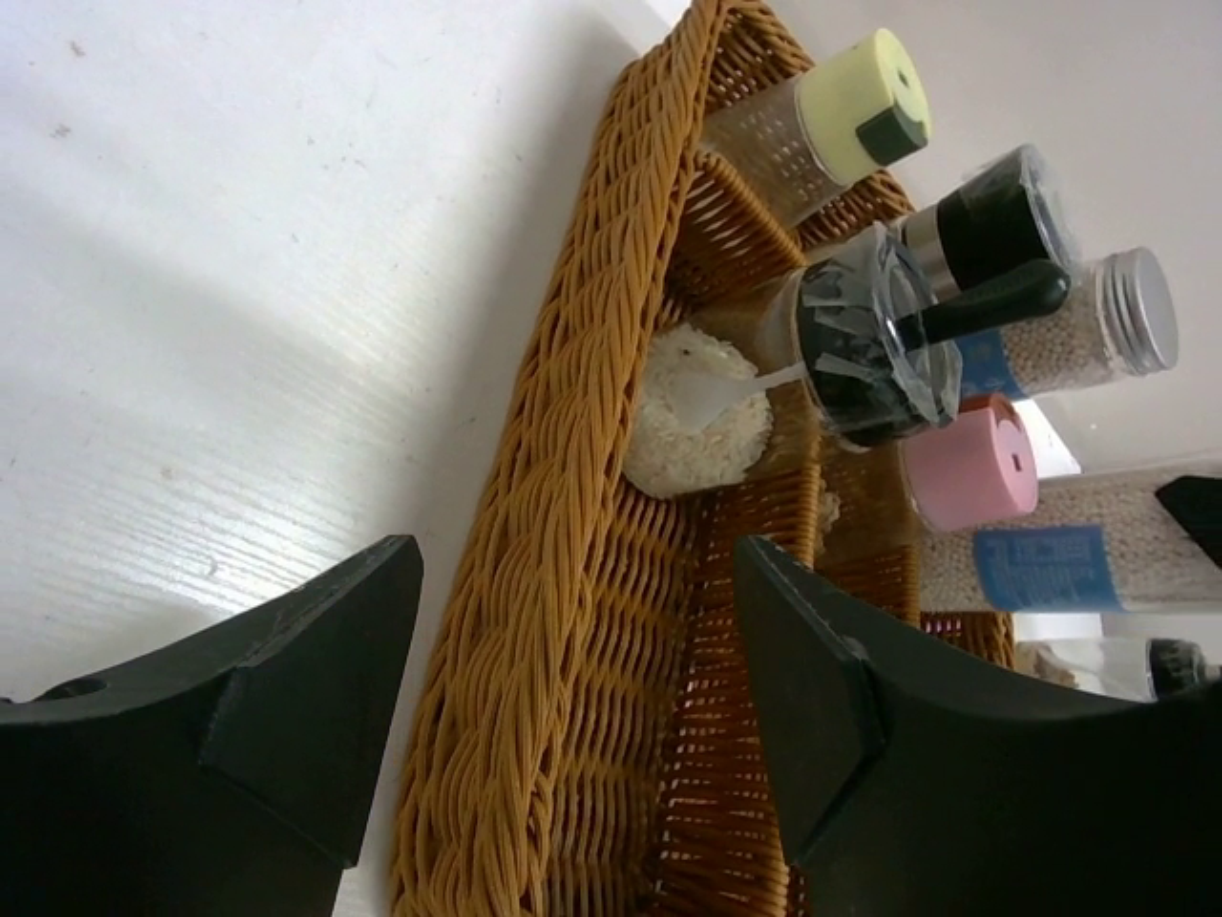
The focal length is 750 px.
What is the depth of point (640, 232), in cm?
23.5
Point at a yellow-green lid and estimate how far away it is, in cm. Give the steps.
Position in the image: (863, 104)
Opposite edges: (837, 56), (891, 161)
Span in the image = √((891 - 837)² + (161 - 56)²) = 118 px
Real span ≈ 4.4 cm
Depth = focal length × real span / span in the image = 750 × 4.4 / 118 = 28.0 cm
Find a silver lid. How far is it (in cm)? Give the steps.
Position in the image: (1135, 281)
Opposite edges: (1126, 250), (1157, 371)
Span in the image = √((1157 - 1126)² + (371 - 250)²) = 125 px
Real span ≈ 5.6 cm
Depth = focal length × real span / span in the image = 750 × 5.6 / 125 = 33.6 cm
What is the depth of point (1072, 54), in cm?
48.2
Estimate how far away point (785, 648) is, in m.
0.11
